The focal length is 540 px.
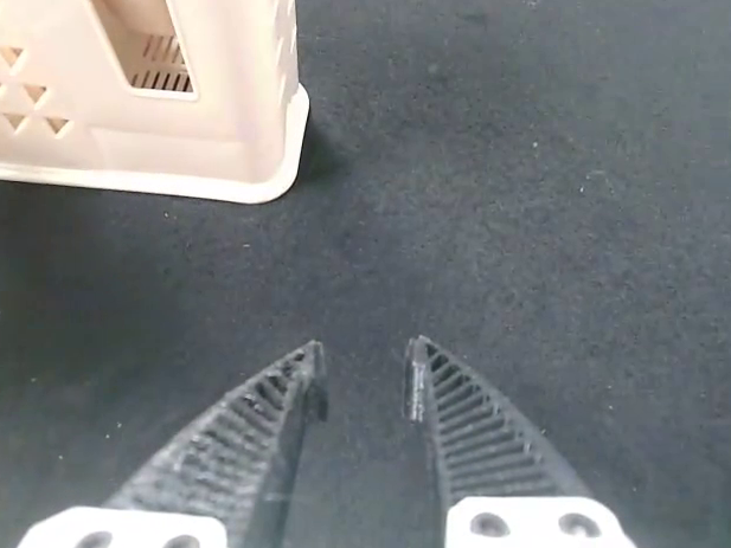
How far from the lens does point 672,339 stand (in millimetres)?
210

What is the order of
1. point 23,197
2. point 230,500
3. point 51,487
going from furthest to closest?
point 23,197 > point 51,487 > point 230,500

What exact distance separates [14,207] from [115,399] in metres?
0.100

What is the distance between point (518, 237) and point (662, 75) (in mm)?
121

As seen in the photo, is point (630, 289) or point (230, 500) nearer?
point (230, 500)

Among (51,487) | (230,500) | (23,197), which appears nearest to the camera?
(230,500)

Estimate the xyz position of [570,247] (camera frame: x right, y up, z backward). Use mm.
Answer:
(86, 11, -227)

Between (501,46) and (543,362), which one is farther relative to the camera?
(501,46)

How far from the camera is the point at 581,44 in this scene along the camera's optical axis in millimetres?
274

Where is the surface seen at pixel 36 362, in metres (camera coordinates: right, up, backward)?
(-0.127, -0.034, -0.207)

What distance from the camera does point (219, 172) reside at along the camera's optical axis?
0.768 ft

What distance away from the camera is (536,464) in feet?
0.305

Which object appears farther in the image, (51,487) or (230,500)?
(51,487)

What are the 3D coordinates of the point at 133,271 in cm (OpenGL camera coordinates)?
(-9.6, 0.1, -22.2)

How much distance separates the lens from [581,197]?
23.7 centimetres

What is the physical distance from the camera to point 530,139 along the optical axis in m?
0.249

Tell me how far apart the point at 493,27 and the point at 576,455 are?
210 mm

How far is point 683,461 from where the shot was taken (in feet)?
0.633

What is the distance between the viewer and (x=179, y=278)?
221 millimetres

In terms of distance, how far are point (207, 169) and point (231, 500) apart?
0.176 m

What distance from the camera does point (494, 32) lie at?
0.906 ft

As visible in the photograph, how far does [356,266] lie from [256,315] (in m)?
0.045
